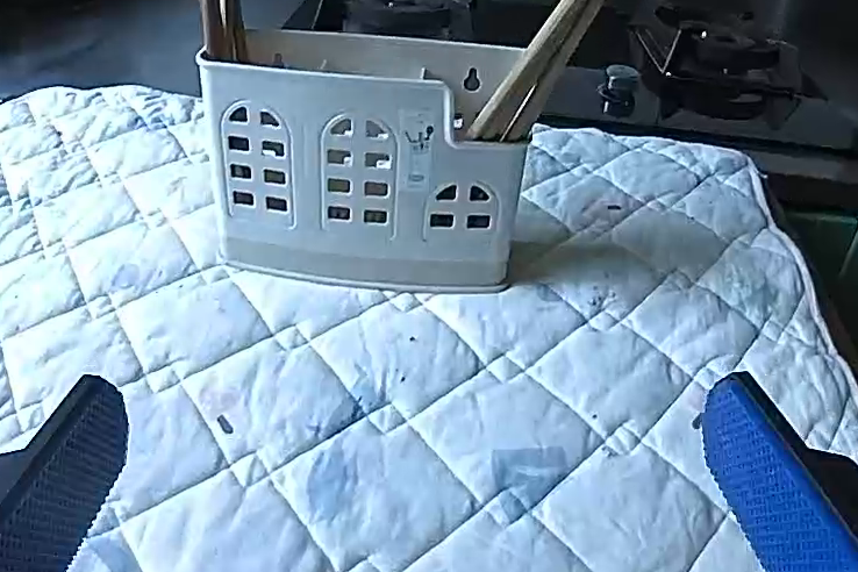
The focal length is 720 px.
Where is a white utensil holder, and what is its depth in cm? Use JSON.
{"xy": [343, 163], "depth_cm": 41.1}
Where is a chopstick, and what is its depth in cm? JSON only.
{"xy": [517, 85], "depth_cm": 35.7}
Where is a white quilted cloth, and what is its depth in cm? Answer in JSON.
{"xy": [427, 562], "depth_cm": 28.4}
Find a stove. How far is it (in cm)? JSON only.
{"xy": [673, 69], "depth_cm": 84.9}
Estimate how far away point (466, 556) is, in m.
0.29
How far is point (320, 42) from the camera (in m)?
0.44
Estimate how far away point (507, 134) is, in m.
0.40
